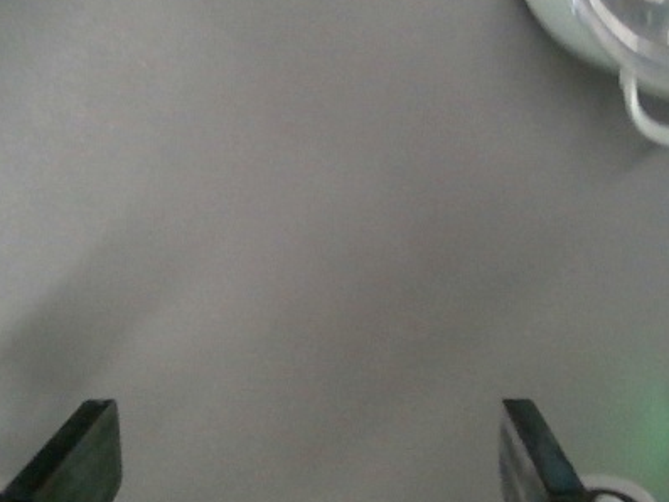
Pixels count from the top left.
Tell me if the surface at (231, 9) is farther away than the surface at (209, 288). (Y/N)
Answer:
N
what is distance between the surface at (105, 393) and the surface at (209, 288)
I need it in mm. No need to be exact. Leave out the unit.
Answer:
167
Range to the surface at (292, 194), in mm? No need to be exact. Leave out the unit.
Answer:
580
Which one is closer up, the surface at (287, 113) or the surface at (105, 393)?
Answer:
surface at (287, 113)
